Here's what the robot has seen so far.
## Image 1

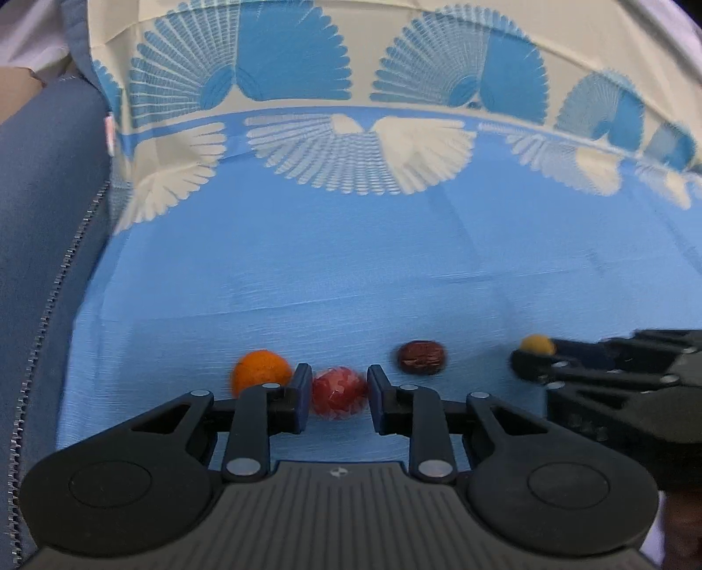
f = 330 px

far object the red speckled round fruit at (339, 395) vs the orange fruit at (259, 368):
The orange fruit.
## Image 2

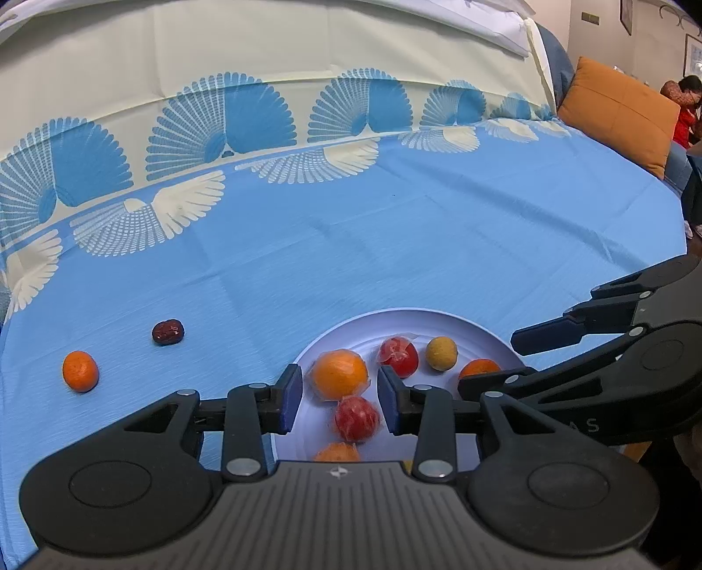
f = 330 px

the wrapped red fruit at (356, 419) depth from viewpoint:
8 inches.
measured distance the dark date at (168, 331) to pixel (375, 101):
23 inches.
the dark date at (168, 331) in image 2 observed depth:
11 inches.
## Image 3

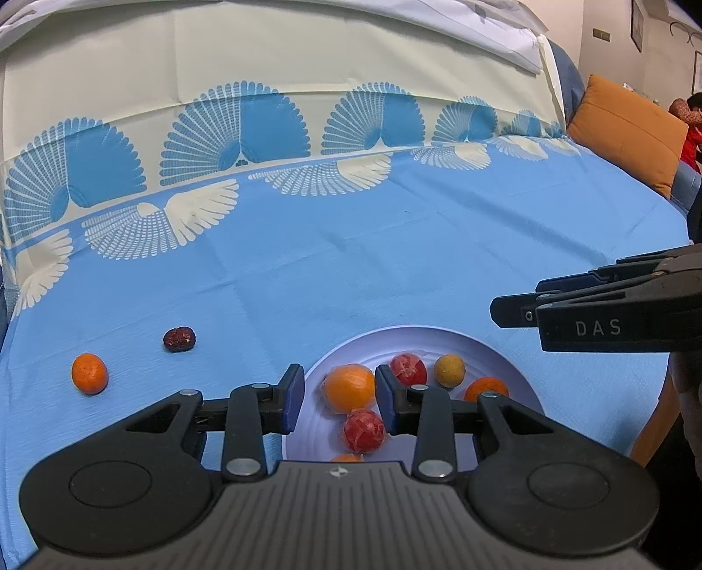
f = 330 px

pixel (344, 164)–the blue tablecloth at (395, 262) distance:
11 inches.
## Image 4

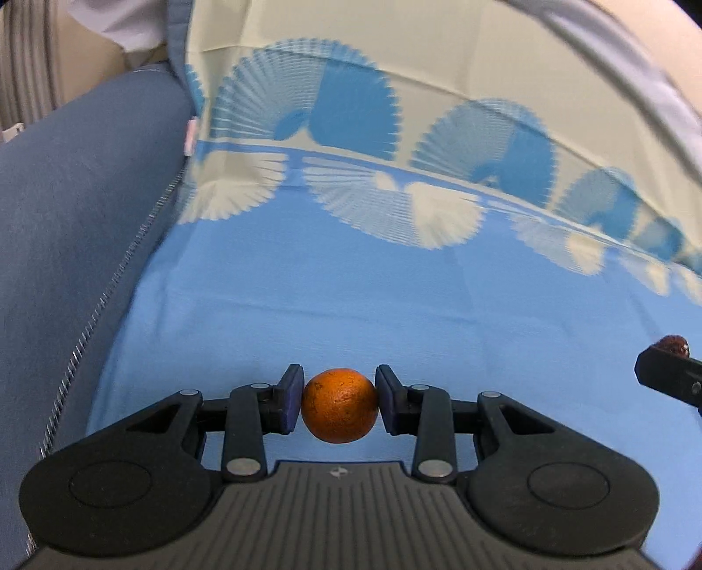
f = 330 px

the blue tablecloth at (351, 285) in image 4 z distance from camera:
13 inches.
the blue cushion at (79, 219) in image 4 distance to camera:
7 inches.
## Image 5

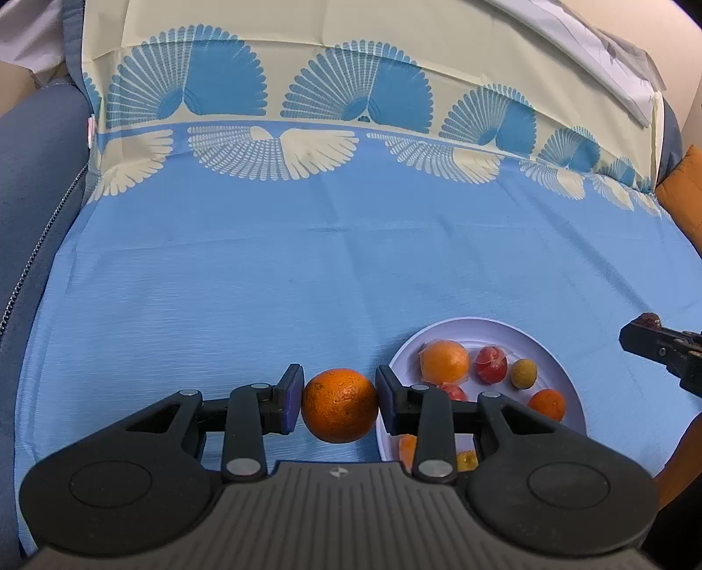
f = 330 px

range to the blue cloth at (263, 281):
12 inches.
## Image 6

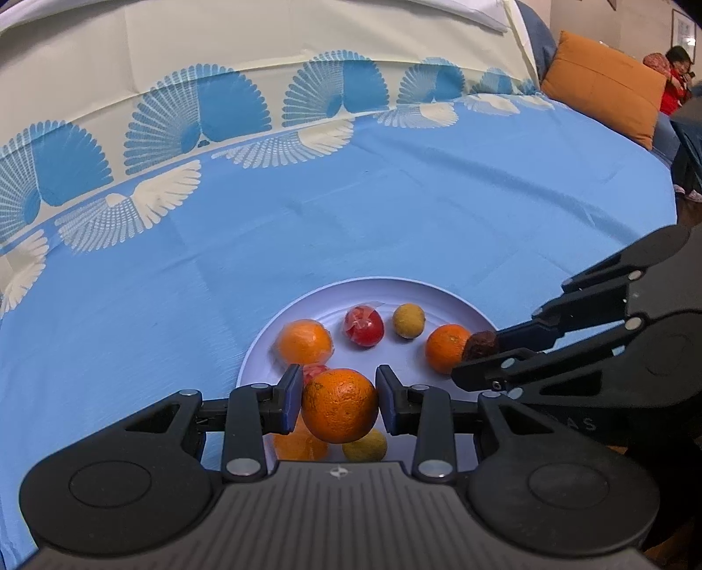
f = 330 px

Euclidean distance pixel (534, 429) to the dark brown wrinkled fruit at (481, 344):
4 inches.
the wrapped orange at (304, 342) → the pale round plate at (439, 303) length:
5 inches.
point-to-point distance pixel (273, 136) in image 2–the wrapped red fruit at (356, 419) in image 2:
20 inches.
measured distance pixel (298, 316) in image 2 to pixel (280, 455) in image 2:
5 inches.
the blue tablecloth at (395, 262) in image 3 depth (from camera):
15 inches.
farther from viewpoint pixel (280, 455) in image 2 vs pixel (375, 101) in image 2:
Pixel (375, 101) in image 2.
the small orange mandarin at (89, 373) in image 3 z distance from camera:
9 inches.
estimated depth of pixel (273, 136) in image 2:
21 inches.
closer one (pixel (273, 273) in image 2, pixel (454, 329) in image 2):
Pixel (454, 329) in image 2.
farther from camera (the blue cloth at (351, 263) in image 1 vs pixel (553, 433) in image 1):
The blue cloth at (351, 263) in image 1.
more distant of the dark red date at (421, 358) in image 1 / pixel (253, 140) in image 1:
Pixel (253, 140) in image 1.
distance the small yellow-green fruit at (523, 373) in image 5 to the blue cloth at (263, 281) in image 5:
10 inches.
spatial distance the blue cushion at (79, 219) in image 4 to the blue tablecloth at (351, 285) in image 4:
10 inches.
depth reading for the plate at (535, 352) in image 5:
10 inches.
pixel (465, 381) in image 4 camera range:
11 inches.
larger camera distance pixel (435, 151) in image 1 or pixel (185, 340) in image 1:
Pixel (435, 151) in image 1.
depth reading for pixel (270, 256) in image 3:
15 inches.
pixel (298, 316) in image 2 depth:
12 inches.
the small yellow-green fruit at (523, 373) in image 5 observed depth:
10 inches.
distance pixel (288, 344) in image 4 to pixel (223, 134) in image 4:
12 inches.
